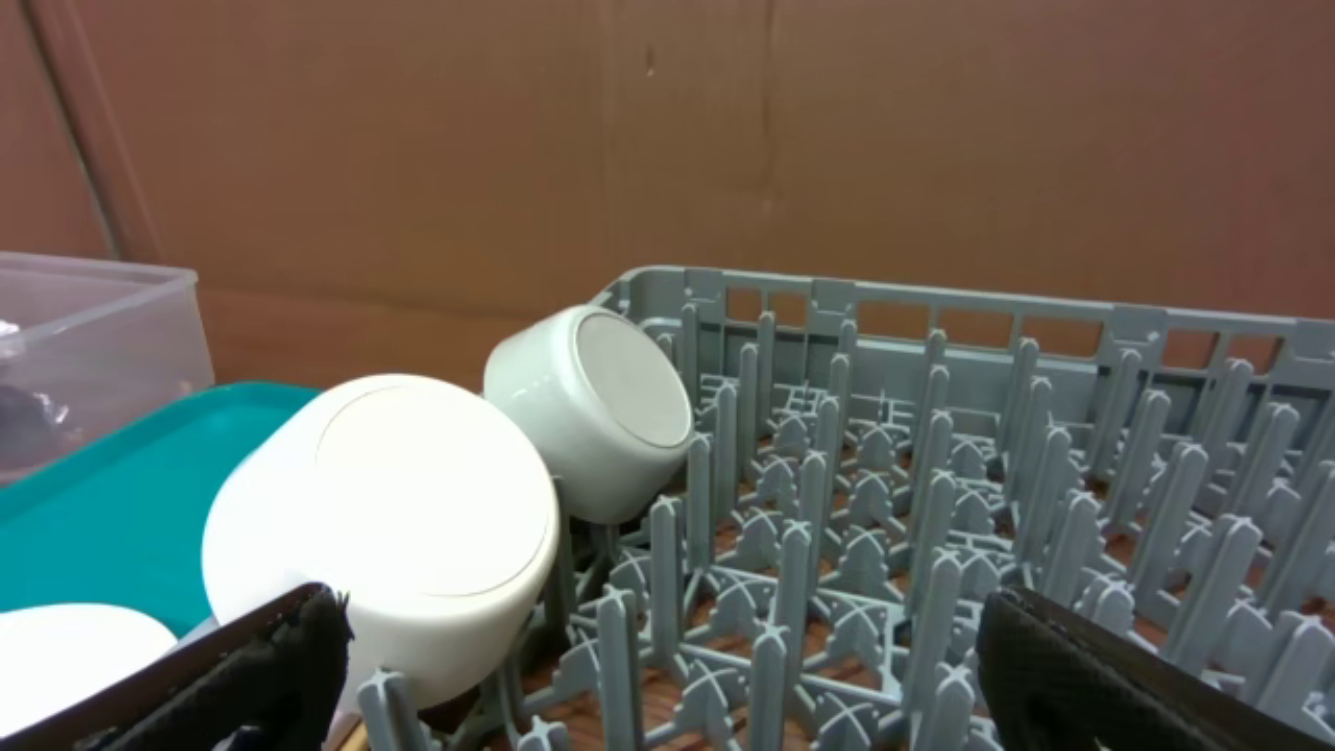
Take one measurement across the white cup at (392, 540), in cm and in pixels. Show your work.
Real size ≈ 10.3 cm
Edges: (261, 447), (518, 629)
Apparent size = √((518 - 261)² + (629 - 447)²) = 315 px
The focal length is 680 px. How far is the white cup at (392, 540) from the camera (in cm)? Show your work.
Distance = focal length · real size / apparent size = 680 · 10.3 / 315 = 22.2 cm
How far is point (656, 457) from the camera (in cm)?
32.5
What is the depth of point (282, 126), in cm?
72.6
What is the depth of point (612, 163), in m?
0.616
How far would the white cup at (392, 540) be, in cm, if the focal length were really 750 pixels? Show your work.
Distance = focal length · real size / apparent size = 750 · 10.3 / 315 = 24.5 cm
